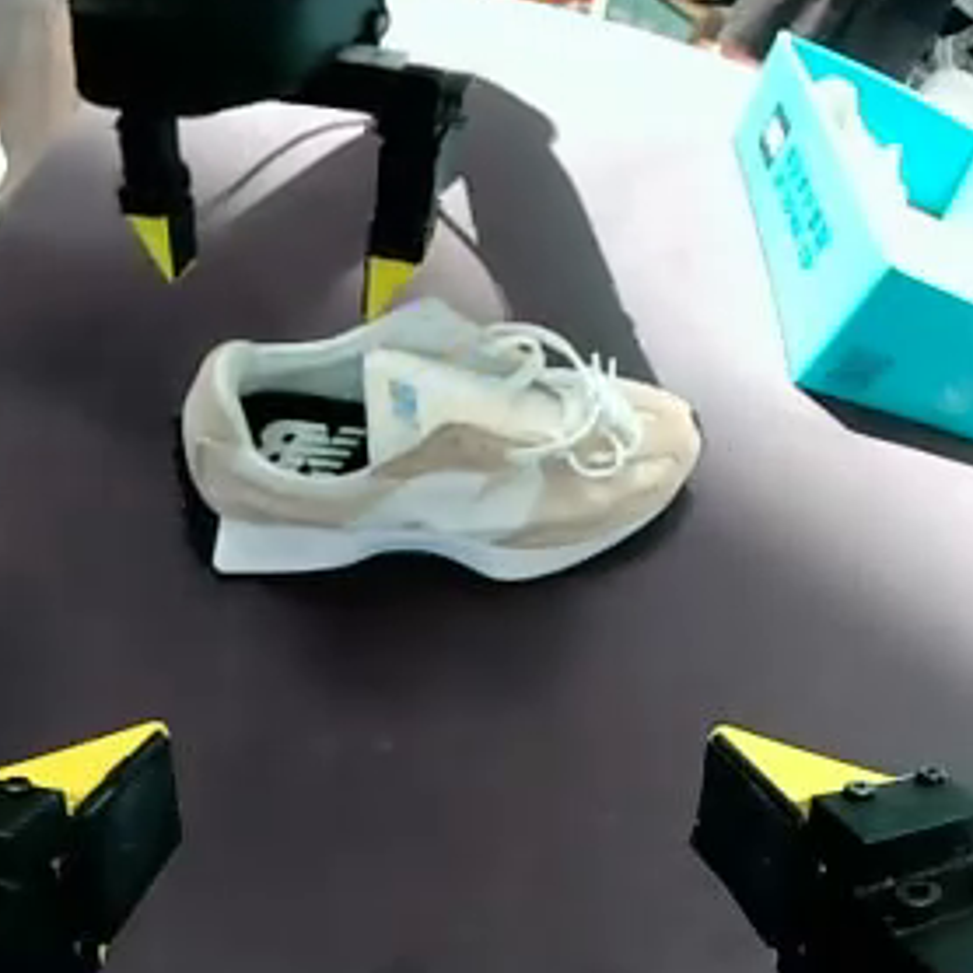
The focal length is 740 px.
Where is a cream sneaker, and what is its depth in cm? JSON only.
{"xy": [463, 453], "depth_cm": 32.2}
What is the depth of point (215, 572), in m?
0.380
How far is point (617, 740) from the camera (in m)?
0.367
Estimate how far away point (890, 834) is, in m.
0.064
